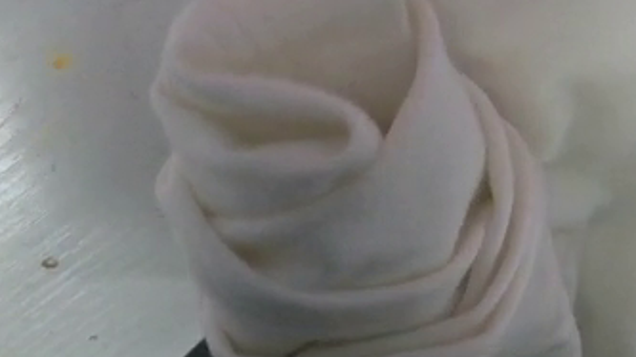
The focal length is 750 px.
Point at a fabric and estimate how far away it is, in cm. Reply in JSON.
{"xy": [352, 199], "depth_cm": 11.2}
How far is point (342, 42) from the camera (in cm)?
11.6
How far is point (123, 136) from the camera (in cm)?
13.7
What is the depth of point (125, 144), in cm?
13.8
